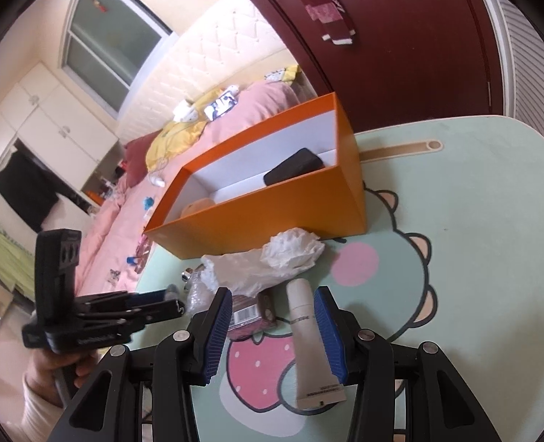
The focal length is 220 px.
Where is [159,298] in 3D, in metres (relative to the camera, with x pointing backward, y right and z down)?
(-0.214, -0.126, 0.085)

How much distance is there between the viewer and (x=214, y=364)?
7.1cm

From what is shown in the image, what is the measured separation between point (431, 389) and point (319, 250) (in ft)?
0.39

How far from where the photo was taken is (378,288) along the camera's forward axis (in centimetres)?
12.8

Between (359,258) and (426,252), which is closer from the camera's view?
(426,252)

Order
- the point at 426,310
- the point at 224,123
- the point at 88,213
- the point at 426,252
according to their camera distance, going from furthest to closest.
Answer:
the point at 88,213
the point at 224,123
the point at 426,252
the point at 426,310

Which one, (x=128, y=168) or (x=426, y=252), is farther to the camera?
(x=128, y=168)

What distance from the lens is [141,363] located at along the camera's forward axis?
5.9cm

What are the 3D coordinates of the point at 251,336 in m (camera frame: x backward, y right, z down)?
(-0.155, -0.016, 0.089)

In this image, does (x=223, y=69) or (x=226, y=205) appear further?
(x=223, y=69)

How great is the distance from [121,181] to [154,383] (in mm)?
1934

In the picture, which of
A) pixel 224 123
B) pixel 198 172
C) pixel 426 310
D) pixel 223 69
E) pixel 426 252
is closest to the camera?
pixel 426 310

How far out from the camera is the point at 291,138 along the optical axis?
0.24m

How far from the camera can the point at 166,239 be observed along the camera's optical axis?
0.745ft

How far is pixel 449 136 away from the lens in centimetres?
15.9

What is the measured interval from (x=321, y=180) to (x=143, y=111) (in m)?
1.67

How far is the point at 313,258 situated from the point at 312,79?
868mm

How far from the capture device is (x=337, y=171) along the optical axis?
12.5 cm

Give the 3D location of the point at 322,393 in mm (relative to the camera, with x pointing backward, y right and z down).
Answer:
(-93, 28, 94)

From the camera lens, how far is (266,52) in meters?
0.72

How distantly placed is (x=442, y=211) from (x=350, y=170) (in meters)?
0.08

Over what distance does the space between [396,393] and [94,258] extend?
1.57m

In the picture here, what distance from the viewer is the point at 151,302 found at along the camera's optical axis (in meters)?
0.21
